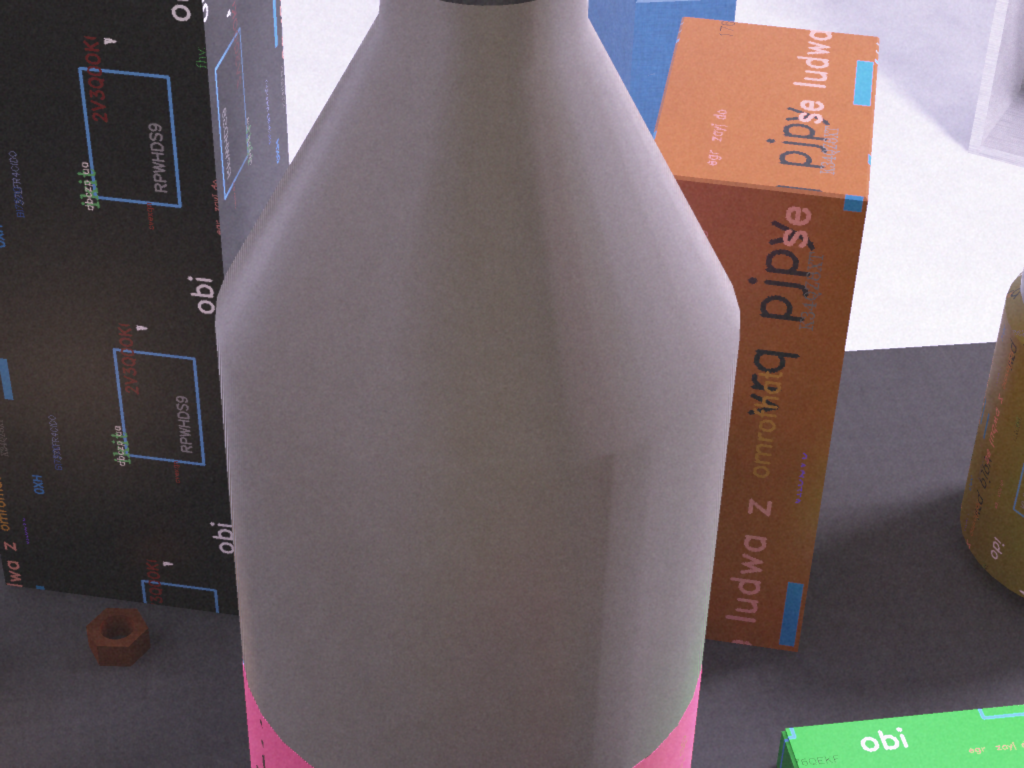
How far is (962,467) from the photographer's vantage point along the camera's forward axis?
667 millimetres

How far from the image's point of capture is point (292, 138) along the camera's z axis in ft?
8.00

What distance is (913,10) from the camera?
9.050ft

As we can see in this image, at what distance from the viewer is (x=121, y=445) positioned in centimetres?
56.7

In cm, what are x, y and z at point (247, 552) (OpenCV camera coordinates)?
(-4.5, 2.9, 33.9)

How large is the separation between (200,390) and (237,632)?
0.09m

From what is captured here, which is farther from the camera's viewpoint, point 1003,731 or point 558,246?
point 1003,731

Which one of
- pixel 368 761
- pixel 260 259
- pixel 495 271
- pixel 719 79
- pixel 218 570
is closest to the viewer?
pixel 495 271

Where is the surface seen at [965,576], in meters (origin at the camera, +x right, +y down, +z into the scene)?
(0.143, 0.061, 0.624)

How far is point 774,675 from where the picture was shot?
58.7 centimetres

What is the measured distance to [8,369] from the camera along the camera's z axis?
556 millimetres

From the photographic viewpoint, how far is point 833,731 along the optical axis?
1.806ft

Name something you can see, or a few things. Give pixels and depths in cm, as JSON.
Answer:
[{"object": "nut", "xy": [114, 627], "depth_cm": 59.2}]

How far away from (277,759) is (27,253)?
0.22 meters

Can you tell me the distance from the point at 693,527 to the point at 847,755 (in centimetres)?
23.5

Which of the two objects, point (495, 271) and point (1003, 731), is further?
point (1003, 731)

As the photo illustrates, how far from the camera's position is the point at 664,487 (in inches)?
12.40

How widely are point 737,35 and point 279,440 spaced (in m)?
0.30
